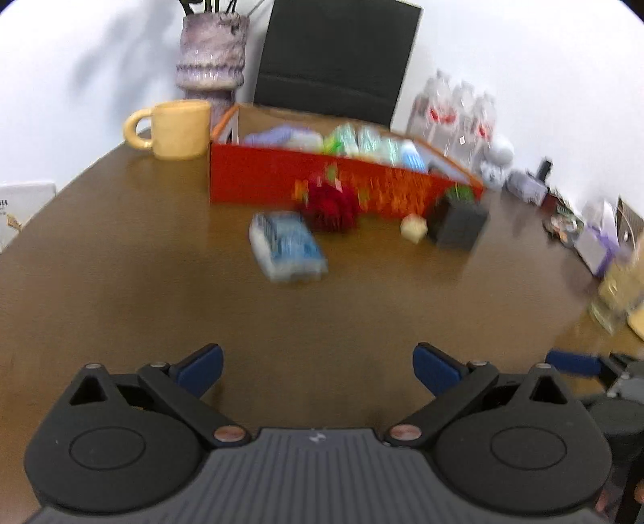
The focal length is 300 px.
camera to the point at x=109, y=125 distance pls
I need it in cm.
Close to 51.4 cm.

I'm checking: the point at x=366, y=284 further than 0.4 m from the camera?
no

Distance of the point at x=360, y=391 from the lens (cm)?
Depth: 16.6 cm.

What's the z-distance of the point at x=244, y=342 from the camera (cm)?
Roughly 17.7 cm.

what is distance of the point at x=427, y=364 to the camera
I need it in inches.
Looks like 4.9 in.

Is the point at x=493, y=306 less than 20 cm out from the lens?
no

